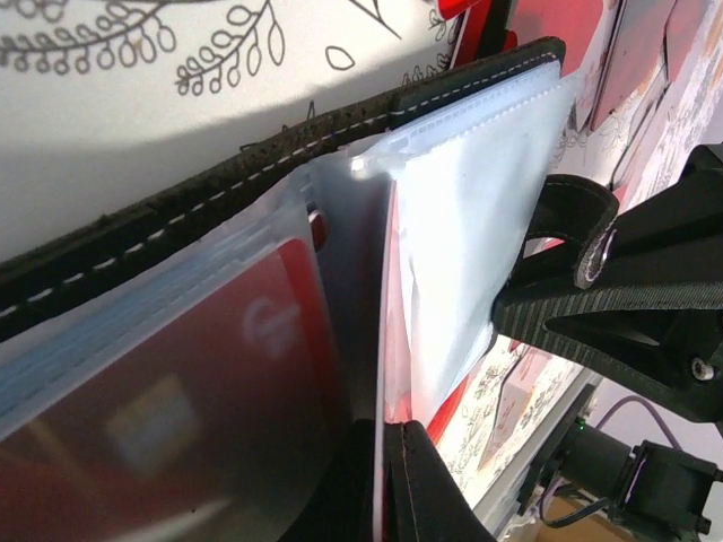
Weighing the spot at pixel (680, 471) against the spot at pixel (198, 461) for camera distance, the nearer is the spot at pixel (198, 461).
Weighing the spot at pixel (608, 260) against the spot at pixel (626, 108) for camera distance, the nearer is the spot at pixel (608, 260).
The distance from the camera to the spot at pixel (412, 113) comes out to 8.1 cm.
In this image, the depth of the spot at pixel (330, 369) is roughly 9.3 cm.
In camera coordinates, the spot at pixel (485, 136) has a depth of 9.2 cm.
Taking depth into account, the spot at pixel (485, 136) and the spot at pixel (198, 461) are 7.5 cm apart.
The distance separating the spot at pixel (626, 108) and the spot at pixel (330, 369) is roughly 20.6 cm.
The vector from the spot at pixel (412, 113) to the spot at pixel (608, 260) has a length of 9.4 cm.
